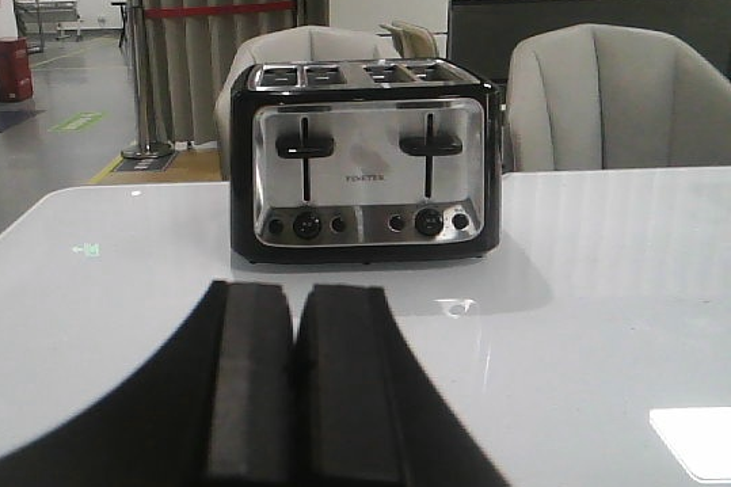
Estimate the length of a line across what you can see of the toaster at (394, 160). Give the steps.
Physical span ≈ 25.3 cm
Edge pixels: (231, 160), (499, 160)
Span in the image = 499 − 231 = 268 px
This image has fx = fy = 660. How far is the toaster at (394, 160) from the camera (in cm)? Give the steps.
Distance from the camera = focal length × physical span ÷ span in the image = 660 × 25.3 ÷ 268 = 62.3 cm
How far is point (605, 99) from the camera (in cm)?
143.6
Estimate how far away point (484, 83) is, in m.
0.617
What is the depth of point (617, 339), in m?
0.513
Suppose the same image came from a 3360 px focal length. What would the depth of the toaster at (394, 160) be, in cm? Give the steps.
Distance from the camera = focal length × physical span ÷ span in the image = 3360 × 25.3 ÷ 268 = 317.2 cm
